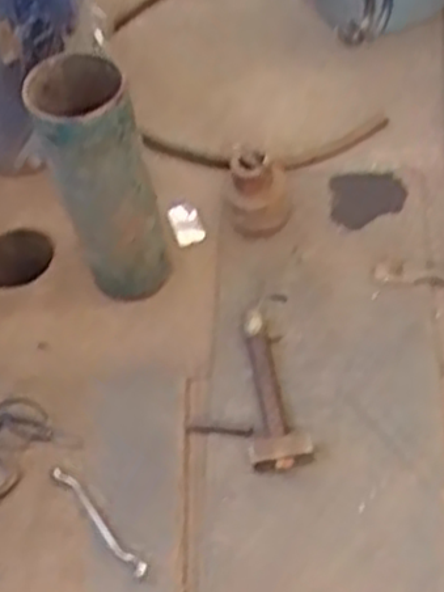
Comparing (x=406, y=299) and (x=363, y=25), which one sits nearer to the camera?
(x=363, y=25)

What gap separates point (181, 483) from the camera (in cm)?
138.9

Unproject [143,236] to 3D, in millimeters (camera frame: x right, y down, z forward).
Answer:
(-128, -95, 1494)

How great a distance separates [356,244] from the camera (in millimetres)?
1618

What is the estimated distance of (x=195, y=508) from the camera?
1.35 m

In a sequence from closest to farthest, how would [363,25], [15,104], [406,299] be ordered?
[363,25]
[406,299]
[15,104]

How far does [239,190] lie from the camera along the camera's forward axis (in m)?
1.56

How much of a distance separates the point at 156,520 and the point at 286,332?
0.39 metres

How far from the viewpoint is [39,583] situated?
1.33 metres

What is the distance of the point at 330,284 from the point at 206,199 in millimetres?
286

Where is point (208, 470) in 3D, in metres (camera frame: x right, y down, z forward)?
(-0.020, 0.280, 1.388)

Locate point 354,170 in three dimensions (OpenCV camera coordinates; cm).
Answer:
(25.6, -23.6, 171.8)

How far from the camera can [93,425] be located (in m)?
1.48

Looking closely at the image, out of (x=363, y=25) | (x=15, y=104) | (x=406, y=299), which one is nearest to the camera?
(x=363, y=25)

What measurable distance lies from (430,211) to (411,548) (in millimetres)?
670

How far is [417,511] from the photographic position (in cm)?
130.8

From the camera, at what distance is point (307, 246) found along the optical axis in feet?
5.47

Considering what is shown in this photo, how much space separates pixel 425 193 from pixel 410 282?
0.686 ft

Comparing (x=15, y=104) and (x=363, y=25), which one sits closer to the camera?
(x=363, y=25)

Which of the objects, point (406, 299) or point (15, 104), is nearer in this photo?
point (406, 299)

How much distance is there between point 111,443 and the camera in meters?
1.45

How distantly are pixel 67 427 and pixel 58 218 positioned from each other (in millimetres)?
433

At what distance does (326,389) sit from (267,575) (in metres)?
0.32
